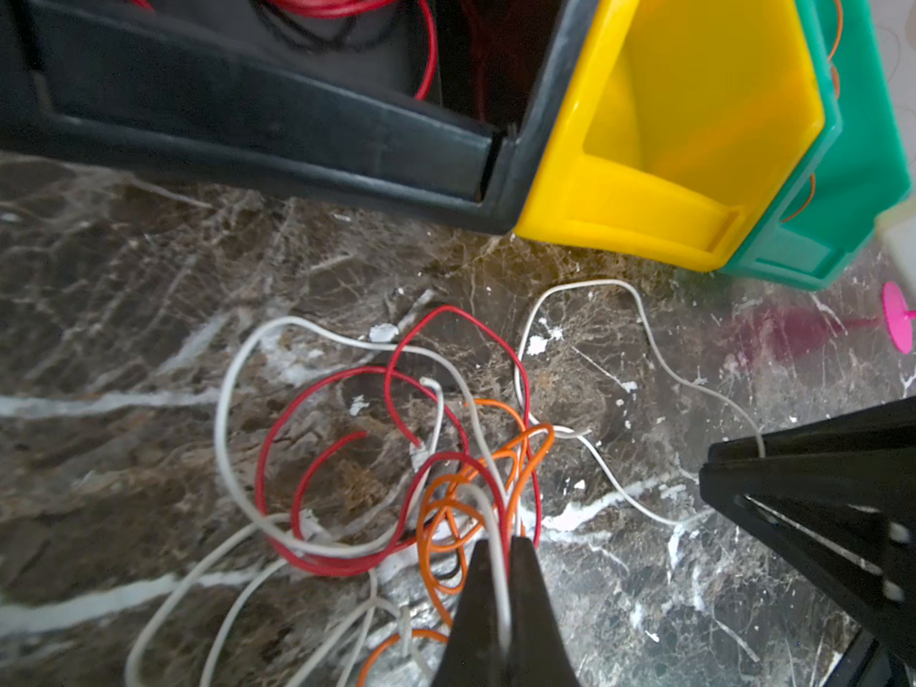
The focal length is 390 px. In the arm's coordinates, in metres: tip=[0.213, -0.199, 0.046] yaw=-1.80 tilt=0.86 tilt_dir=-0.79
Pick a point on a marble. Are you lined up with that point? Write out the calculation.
Marble: pixel (120, 276)
Going straight down, the gripper lands at: (441, 531)
Error right in the image ≈ -0.088 m
Error up in the image ≈ 0.066 m
Image right, in the arm's axes = (cos(yaw), sin(yaw)) = (cos(-1.80), sin(-1.80)) = (-0.227, -0.974)
Image up, in the arm's axes = (-sin(yaw), cos(yaw)) = (0.974, -0.227)
Move = error right · image right + error up · image up = -0.088 · (-0.227, -0.974) + 0.066 · (0.974, -0.227) = (0.084, 0.071) m
Goal = tip + move = (0.213, -0.199) + (0.084, 0.071) = (0.297, -0.128) m
Distance to move = √(0.084² + 0.071²) = 0.110 m
Lined up (within 0.02 m)? 0.110 ≥ 0.02, so no
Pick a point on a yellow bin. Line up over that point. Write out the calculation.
Yellow bin: pixel (690, 121)
Going straight down, the gripper lands at: (441, 531)
Error right in the image ≈ 0.112 m
Error up in the image ≈ 0.171 m
Image right, in the arm's axes = (cos(yaw), sin(yaw)) = (cos(-1.80), sin(-1.80)) = (-0.227, -0.974)
Image up, in the arm's axes = (-sin(yaw), cos(yaw)) = (0.974, -0.227)
Move = error right · image right + error up · image up = 0.112 · (-0.227, -0.974) + 0.171 · (0.974, -0.227) = (0.141, -0.148) m
Goal = tip + move = (0.213, -0.199) + (0.141, -0.148) = (0.354, -0.347) m
Distance to move = √(0.141² + (-0.148)²) = 0.204 m
Lined up to begin with (within 0.02 m)? 0.204 ≥ 0.02, so no
